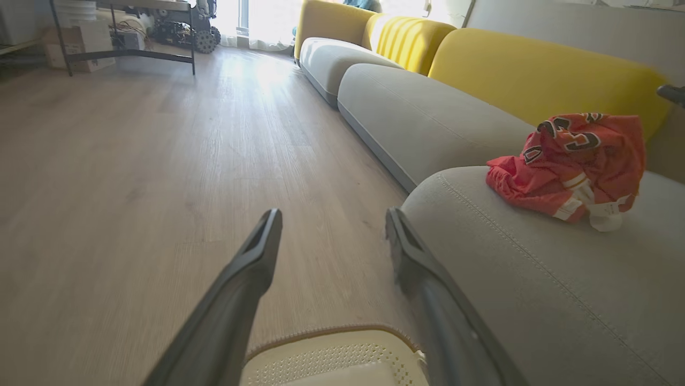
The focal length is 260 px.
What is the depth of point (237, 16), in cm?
329.8
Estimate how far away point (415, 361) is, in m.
0.413
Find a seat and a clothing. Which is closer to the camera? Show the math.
Seat: at (535, 279), depth ≈ 36.2 cm
Clothing: at (572, 161), depth ≈ 40.4 cm
Comparison: 36.2 < 40.4
Closer: seat
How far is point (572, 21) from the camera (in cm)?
125.4
